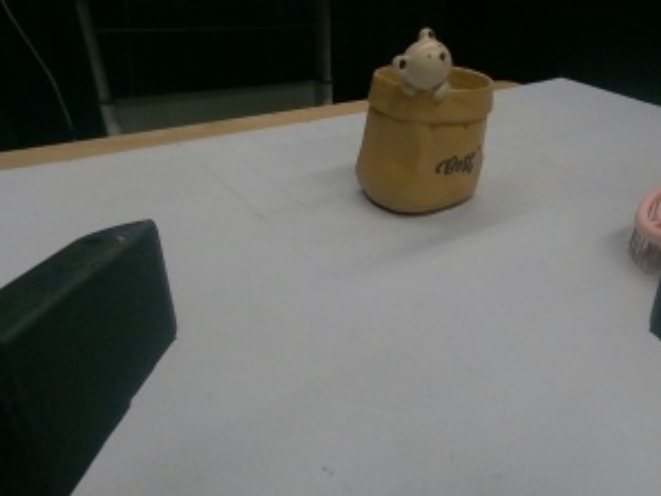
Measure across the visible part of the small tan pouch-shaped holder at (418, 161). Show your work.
Real span ≈ 7.3 cm
Opposite edges: (410, 214), (432, 93)
Apparent span = √((432 - 410)² + (214 - 93)²) = 123 px
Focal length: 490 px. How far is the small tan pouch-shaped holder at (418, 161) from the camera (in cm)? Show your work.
Distance from the camera = focal length · real span / apparent span = 490 · 7.3 / 123 = 29.1 cm
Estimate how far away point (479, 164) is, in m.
0.32
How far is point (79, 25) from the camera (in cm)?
130.8
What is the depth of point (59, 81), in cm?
135.0
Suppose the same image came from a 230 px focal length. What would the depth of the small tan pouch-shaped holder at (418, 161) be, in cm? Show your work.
Distance from the camera = focal length · real span / apparent span = 230 · 7.3 / 123 = 13.7 cm
